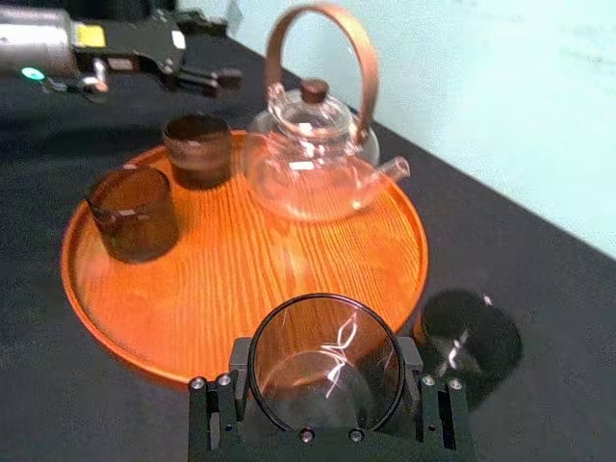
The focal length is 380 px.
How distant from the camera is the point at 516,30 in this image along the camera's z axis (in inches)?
15.17

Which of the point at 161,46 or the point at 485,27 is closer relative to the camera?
the point at 161,46

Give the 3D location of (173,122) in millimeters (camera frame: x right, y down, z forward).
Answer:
(-146, -123, 405)

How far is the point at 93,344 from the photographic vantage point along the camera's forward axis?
277mm

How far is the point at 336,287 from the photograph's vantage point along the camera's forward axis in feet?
1.084

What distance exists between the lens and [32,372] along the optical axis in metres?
0.258

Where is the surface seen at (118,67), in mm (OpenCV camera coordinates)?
(-184, -163, 361)

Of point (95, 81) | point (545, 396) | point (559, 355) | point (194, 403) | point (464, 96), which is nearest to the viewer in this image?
point (194, 403)

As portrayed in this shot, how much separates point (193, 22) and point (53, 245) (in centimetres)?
26.8

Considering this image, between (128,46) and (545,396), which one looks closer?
(545,396)

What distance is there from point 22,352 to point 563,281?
1.504ft

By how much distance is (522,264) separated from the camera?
0.373 meters

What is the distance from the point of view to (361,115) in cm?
31.6

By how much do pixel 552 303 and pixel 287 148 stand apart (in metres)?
0.279

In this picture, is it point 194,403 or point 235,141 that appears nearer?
point 194,403

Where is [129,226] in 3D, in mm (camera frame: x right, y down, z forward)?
(-143, -8, 300)

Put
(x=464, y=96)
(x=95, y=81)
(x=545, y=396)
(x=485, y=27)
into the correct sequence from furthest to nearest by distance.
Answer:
(x=464, y=96)
(x=485, y=27)
(x=95, y=81)
(x=545, y=396)

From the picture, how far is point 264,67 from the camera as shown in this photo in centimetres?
70.0

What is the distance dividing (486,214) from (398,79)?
227mm

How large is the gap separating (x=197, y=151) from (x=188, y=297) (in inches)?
5.96

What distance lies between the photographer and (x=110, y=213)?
0.288 meters

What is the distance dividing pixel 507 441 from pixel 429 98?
40.3cm

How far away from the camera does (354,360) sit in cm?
19.6
